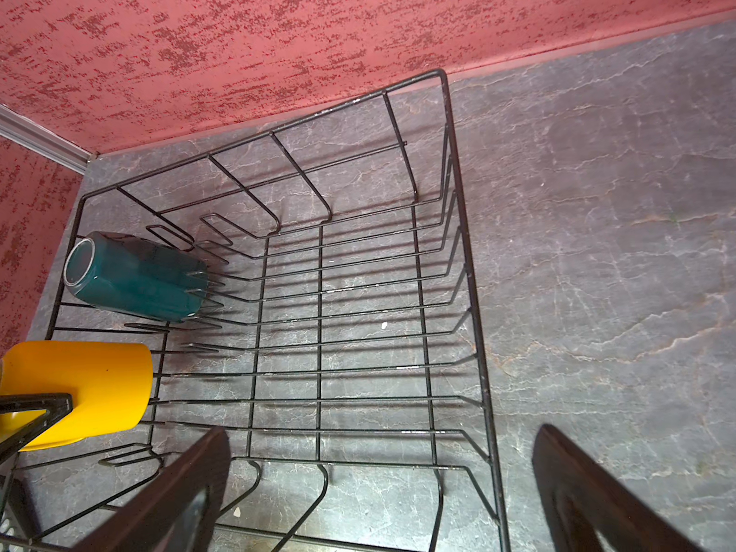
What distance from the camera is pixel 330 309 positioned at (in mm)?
358

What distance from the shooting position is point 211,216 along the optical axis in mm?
461

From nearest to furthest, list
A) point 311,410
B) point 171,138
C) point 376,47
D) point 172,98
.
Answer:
point 311,410 → point 376,47 → point 172,98 → point 171,138

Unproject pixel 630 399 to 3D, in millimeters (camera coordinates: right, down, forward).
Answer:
(208, 91, 242)

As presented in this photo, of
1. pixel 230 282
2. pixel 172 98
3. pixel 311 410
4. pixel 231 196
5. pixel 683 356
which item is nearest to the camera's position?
pixel 683 356

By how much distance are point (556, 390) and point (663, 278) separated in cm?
12.4

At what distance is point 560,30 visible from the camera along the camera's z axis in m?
0.333

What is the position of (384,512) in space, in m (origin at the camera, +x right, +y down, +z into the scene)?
(0.015, 0.200, 0.287)

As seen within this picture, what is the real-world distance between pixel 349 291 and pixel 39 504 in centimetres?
52.0

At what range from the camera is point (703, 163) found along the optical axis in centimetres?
26.0

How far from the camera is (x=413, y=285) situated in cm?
33.0

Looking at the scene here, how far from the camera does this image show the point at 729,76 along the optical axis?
0.269 meters

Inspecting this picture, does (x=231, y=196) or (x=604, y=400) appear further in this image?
(x=231, y=196)

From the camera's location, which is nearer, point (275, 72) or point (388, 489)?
point (388, 489)

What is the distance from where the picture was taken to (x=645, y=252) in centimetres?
26.1

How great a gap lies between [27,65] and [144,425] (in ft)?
1.688

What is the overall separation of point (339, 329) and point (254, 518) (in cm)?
19.8

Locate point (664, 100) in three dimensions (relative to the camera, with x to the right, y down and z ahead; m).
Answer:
(0.282, -0.156, 0.283)

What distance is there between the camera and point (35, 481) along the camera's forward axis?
46.0 centimetres

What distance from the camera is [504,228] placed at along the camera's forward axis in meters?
0.309

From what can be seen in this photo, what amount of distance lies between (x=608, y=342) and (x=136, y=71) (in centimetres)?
65.5

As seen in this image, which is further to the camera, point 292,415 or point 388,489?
point 292,415

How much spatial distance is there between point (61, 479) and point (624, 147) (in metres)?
0.777
